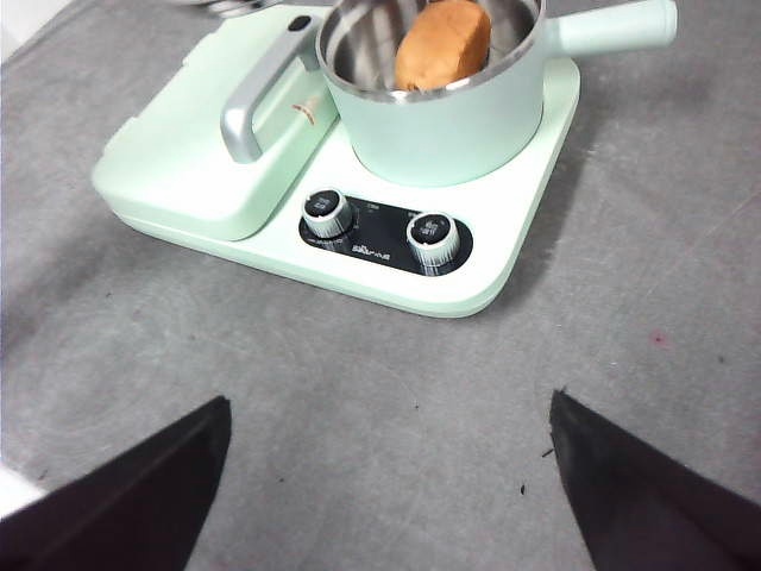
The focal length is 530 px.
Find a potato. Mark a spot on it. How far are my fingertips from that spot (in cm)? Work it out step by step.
Where the fingertips would meet: at (394, 412), depth ≈ 12.3 cm
Potato: at (444, 43), depth ≈ 35.6 cm
Forward = object depth - fingertip depth = 35.6 - 12.3 = 23.3 cm
Right of the fingertips ≈ 3.5 cm
Down from the fingertips ≈ -18.9 cm
Total distance = √(forward² + right² + down²) = √(23.3² + 3.5² + (-18.9)²) = 30.2 cm
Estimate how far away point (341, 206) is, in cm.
38.0
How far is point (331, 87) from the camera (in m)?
0.37
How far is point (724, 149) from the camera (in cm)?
42.2
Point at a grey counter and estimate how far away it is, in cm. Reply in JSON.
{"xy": [641, 299], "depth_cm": 37.0}
